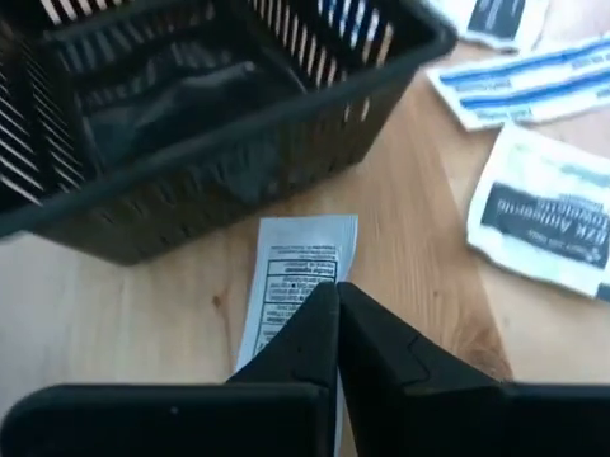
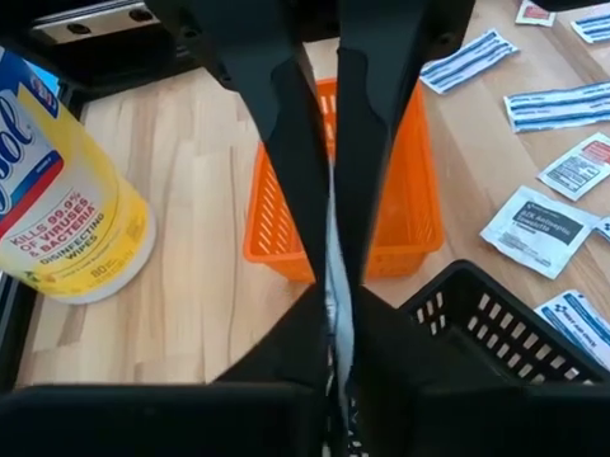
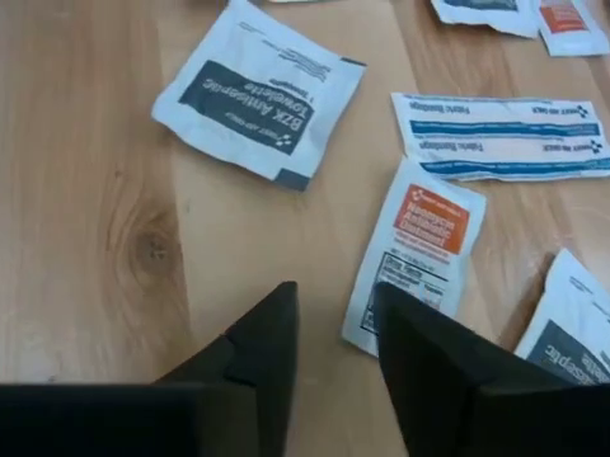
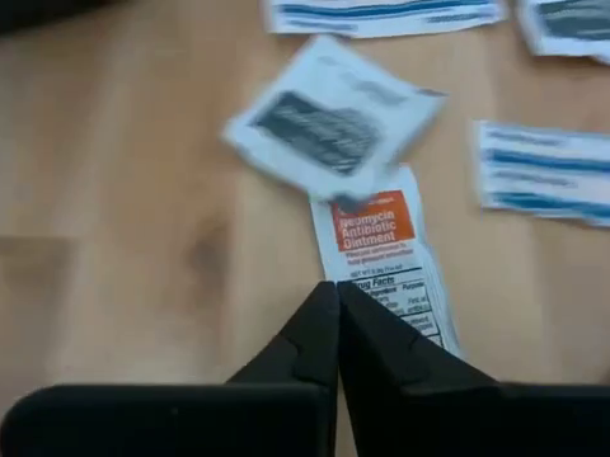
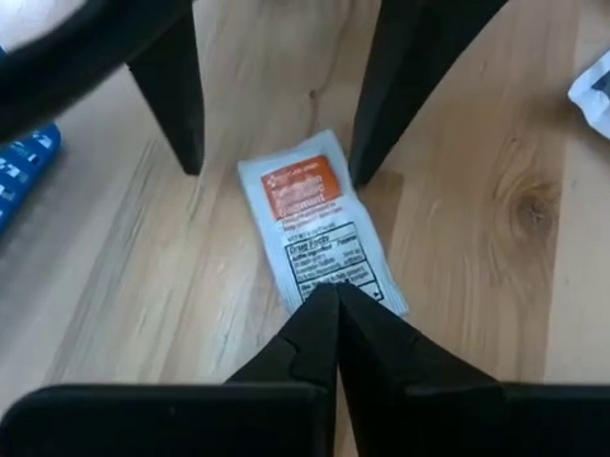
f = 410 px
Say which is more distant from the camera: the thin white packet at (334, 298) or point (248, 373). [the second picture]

The thin white packet at (334, 298).

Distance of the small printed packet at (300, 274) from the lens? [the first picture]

Approximately 12.5 centimeters.

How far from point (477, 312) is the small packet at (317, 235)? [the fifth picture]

Approximately 4.8 centimeters.

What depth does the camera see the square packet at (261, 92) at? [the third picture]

Approximately 12.5 centimeters.

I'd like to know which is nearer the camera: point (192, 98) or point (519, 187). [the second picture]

Point (519, 187).

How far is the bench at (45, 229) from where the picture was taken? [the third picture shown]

Approximately 10.0 centimeters.

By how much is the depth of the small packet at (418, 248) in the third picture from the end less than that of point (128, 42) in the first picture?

5.1 centimeters.

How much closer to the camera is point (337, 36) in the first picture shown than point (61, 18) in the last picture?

3.0 centimeters.

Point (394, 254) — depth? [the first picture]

Approximately 12.7 centimeters.

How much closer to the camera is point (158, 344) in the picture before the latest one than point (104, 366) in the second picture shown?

19.1 centimeters.

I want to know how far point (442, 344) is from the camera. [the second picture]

Approximately 7.1 centimeters.

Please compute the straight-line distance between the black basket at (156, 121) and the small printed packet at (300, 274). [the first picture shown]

Approximately 8.3 centimeters.

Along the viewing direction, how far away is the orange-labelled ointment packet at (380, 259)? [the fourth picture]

Approximately 10.7 centimeters.

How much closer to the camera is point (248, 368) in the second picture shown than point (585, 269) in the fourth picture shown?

4.7 centimeters.

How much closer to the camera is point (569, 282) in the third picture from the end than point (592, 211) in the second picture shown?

13.3 centimeters.

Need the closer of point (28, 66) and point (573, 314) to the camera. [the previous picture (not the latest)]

Point (573, 314).

